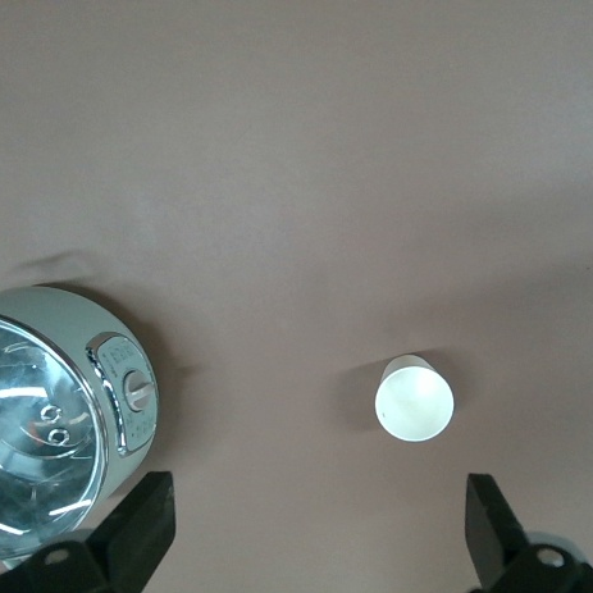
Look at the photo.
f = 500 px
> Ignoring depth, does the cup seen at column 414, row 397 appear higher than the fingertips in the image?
yes
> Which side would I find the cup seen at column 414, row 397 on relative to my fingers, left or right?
right
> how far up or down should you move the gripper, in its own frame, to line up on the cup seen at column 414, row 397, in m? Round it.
down: 0.05
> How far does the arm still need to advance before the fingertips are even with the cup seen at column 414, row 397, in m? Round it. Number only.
0.32
